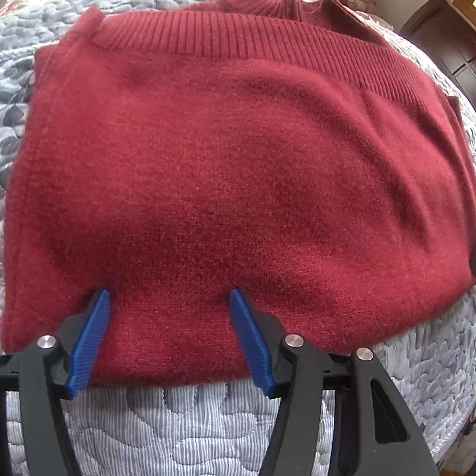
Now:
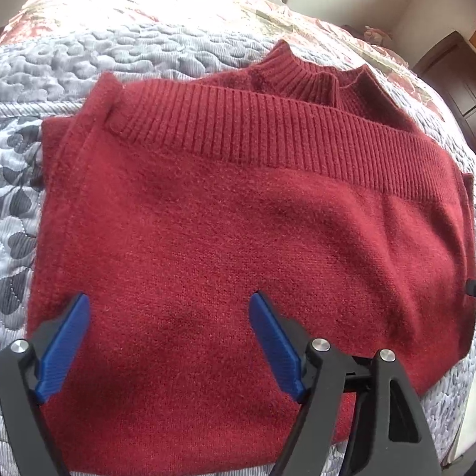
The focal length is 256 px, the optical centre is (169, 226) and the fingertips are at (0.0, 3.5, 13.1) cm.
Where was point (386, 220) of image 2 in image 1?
[368, 109]
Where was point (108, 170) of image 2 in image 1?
[92, 70]
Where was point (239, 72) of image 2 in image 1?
[208, 3]
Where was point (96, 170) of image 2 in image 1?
[80, 67]
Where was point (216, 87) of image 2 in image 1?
[187, 12]
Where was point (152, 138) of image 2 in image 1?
[131, 45]
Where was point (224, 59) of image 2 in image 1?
out of view
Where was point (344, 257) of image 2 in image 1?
[327, 124]
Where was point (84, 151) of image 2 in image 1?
[70, 56]
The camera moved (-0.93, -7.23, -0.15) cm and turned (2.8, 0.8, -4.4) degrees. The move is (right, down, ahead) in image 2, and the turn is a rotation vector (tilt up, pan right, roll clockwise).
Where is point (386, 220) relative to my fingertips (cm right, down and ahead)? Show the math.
Same point in image 1: (368, 109)
Lens distortion: too large to triangulate
Depth by eye: about 15.2 cm
Right of the camera: about 17.6 cm
Down from the camera: about -0.5 cm
Offset = (right, down, depth) - fingertips = (17.6, -0.5, 15.2) - (0.0, 3.5, 13.1) = (17.6, -4.0, 2.1) cm
Between the fingers? no
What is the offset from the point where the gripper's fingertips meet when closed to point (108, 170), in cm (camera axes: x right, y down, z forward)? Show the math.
Same point in image 1: (92, 70)
Lens distortion: too large to triangulate
Depth by eye: about 15.3 cm
Right of the camera: about -3.8 cm
Down from the camera: about -3.4 cm
Offset = (right, down, depth) - fingertips = (-3.8, -3.4, 15.3) - (0.0, 3.5, 13.1) = (-3.8, -6.9, 2.2) cm
Between the fingers? no
